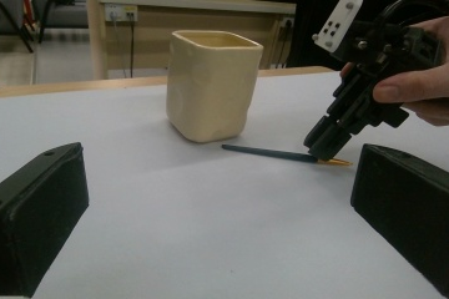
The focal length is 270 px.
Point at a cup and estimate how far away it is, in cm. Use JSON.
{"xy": [215, 57], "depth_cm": 26.0}
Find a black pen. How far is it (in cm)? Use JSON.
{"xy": [306, 158], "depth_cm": 31.1}
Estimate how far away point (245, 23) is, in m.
1.818
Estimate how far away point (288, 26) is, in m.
1.899
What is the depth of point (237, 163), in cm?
29.7
